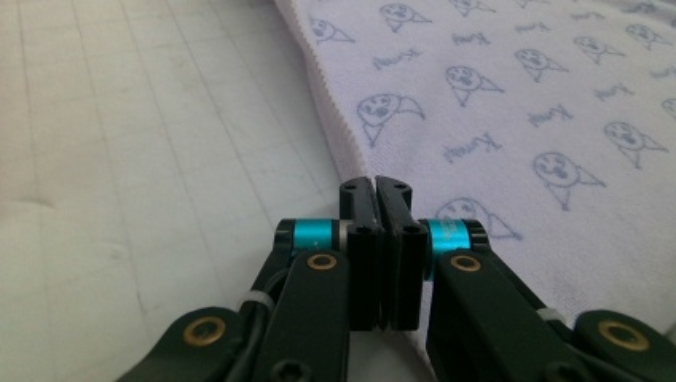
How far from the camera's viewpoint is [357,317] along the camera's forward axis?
0.079m

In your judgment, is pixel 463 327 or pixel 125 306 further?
pixel 125 306

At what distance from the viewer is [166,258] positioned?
0.100m

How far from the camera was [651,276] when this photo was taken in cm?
10.6

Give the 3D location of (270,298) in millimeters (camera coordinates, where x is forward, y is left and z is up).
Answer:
(67, 13, -21)

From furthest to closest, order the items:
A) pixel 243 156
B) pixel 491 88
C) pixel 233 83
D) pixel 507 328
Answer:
pixel 491 88, pixel 233 83, pixel 243 156, pixel 507 328

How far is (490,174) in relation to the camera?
13.0cm

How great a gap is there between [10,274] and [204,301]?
0.051 m

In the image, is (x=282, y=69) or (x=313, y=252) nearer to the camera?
(x=313, y=252)

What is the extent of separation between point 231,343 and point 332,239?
0.033 m

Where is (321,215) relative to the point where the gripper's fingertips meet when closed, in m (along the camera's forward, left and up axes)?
(0.003, 0.015, -0.001)

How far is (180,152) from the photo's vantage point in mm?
121

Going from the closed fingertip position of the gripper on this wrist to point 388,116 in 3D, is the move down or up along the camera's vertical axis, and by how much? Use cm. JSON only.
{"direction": "up", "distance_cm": 3.8}

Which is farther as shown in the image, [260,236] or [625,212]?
[625,212]

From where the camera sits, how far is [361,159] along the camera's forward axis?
11.0 cm

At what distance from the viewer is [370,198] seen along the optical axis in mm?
91

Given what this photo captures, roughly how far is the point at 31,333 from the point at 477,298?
0.104 meters

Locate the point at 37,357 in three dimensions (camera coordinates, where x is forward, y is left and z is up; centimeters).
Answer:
(8.2, 7.1, -4.0)

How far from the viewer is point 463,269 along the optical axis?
2.69 inches

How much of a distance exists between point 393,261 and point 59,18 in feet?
0.587

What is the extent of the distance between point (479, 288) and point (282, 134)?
0.307ft

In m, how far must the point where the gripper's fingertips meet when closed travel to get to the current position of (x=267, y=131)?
0.052

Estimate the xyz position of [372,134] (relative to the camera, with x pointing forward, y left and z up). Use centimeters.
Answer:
(13.0, -1.3, 2.1)

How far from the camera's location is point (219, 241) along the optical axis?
0.105 metres

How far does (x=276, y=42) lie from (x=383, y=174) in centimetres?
9.4

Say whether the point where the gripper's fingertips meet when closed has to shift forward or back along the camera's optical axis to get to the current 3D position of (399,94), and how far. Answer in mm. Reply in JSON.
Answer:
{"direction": "forward", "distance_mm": 41}

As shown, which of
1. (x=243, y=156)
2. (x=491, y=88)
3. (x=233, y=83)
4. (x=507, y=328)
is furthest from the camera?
(x=491, y=88)
